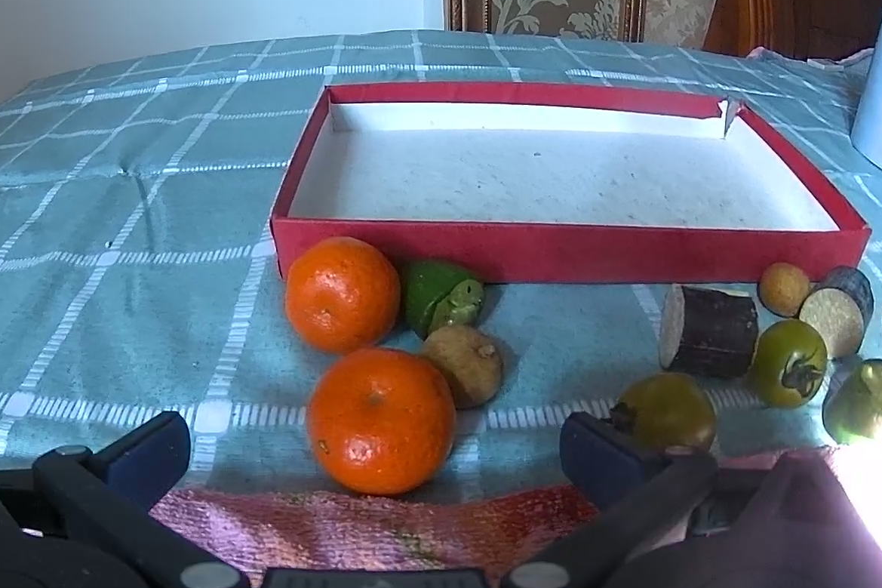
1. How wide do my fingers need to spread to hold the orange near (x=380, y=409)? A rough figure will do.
Maybe 43 mm.
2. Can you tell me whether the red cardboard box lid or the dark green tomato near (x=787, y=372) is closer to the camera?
The dark green tomato is nearer the lens.
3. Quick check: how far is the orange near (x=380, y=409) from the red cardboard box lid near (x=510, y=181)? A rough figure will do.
Estimated: 205 mm.
